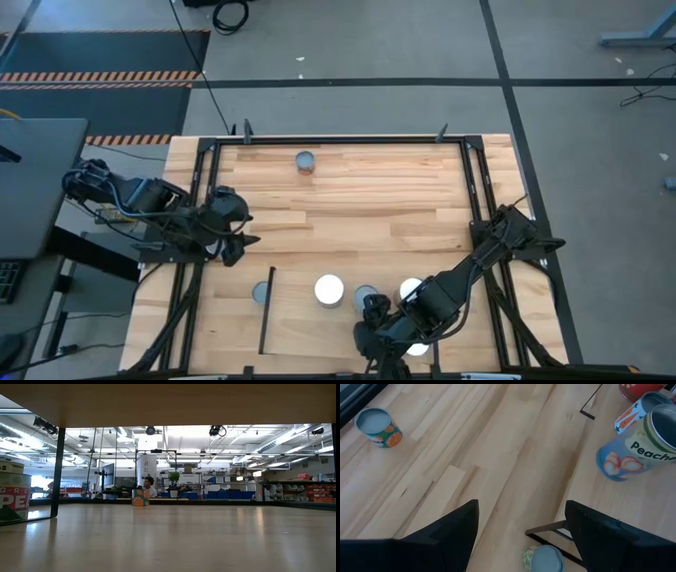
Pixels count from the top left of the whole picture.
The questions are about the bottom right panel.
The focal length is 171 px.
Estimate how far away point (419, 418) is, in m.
0.423
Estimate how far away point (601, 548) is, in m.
0.072
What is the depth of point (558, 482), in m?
0.429
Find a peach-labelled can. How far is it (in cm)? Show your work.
Location: (631, 454)
Edge pixels: (629, 427), (659, 466)
Apparent size = sqrt((659 - 629)**2 + (466 - 427)**2) = 49 px
Actual size ~ 6.1 cm
Distance from the camera = focal length * actual size / apparent size = 171 * 6.1 / 49 = 21.3 cm
